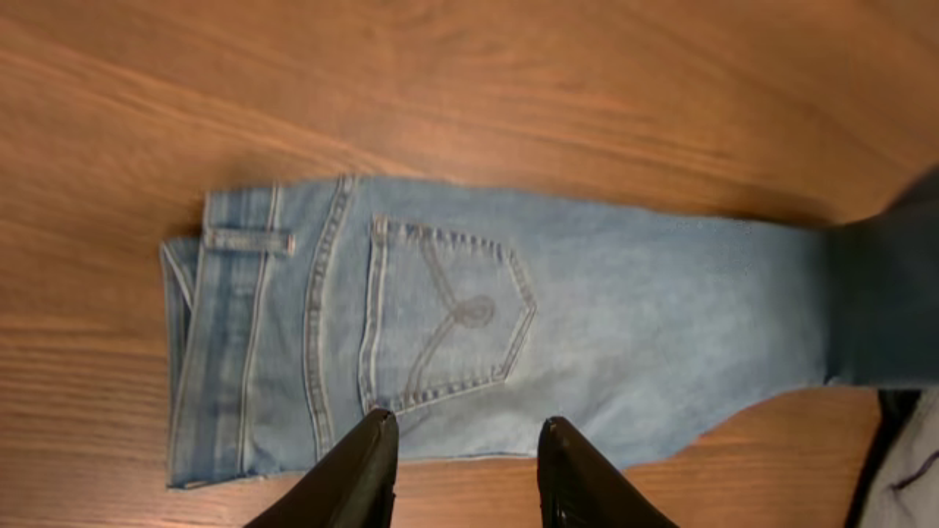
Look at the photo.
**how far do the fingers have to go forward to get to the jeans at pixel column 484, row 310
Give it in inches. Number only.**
10.4

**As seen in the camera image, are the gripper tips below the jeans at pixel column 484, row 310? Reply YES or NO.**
YES

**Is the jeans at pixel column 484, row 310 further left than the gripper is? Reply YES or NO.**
NO

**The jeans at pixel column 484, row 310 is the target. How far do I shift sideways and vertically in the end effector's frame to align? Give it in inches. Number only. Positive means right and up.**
0.4, -5.2

